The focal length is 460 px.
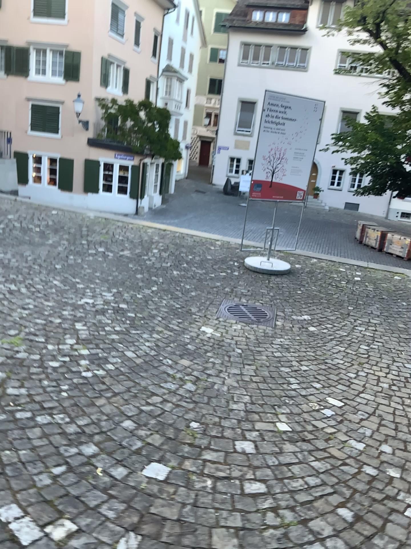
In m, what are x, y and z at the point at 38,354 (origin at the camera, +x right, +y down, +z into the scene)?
(-1.05, 0.54, 2.91)

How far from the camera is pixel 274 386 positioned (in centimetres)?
298

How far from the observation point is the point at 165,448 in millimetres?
2148

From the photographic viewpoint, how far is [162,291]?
4758 mm

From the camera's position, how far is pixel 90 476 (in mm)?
1874

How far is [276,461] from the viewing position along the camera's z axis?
2156mm

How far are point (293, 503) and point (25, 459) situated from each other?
3.67ft

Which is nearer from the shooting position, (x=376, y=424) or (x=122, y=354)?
(x=376, y=424)

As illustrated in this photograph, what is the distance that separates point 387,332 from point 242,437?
8.38 feet

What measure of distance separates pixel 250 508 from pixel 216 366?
1369mm

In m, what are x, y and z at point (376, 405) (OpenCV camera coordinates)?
(1.07, 0.85, 2.87)

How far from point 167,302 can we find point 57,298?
39.7 inches

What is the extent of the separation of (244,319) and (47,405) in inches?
89.7

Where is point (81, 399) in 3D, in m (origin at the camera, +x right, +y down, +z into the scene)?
(-0.66, 0.69, 2.46)

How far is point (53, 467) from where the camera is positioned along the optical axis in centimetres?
189

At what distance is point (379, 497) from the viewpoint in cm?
199

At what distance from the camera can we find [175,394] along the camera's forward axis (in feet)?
8.78

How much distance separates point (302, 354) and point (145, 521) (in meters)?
2.18

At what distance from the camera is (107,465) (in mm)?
1960
